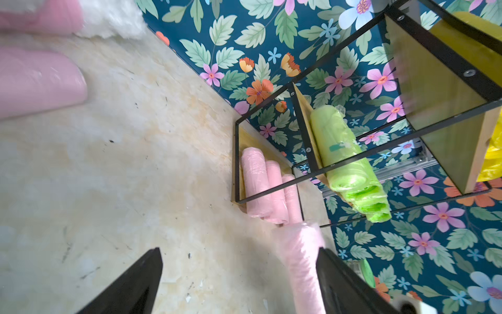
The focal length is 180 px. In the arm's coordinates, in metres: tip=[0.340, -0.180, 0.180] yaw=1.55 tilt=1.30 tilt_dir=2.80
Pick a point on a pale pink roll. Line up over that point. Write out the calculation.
Pale pink roll: pixel (258, 207)
Spot straight below the gripper: (121, 283)
Offset right in the picture ≈ 0.176 m
Offset up in the picture ≈ 0.123 m
Picture right, in the arm's axes = (cos(yaw), sin(yaw)) = (cos(1.55), sin(1.55)) = (0.021, 1.000)
Picture up, in the arm's axes = (-sin(yaw), cos(yaw)) = (-1.000, 0.021)
Move = offset right × picture right + offset up × picture up = 0.176 × (0.021, 1.000) + 0.123 × (-1.000, 0.021) = (-0.119, 0.179) m
New position = tip + move = (0.340, -0.180) + (-0.119, 0.179) = (0.221, -0.001) m
Distance to move = √((-0.119)² + 0.179²) = 0.215 m
Lined up already (within 0.02 m)? 0.215 ≥ 0.02, so no
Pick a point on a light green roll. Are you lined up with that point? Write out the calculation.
Light green roll: pixel (335, 138)
Spot straight below the gripper: (121, 283)
Offset right in the picture ≈ 0.159 m
Offset up in the picture ≈ 0.172 m
Picture right, in the arm's axes = (cos(yaw), sin(yaw)) = (cos(1.55), sin(1.55)) = (0.021, 1.000)
Picture up, in the arm's axes = (-sin(yaw), cos(yaw)) = (-1.000, 0.021)
Move = offset right × picture right + offset up × picture up = 0.159 × (0.021, 1.000) + 0.172 × (-1.000, 0.021) = (-0.169, 0.163) m
New position = tip + move = (0.340, -0.180) + (-0.169, 0.163) = (0.171, -0.017) m
Distance to move = √((-0.169)² + 0.163²) = 0.235 m
Lined up (within 0.02 m)? 0.235 ≥ 0.02, so no
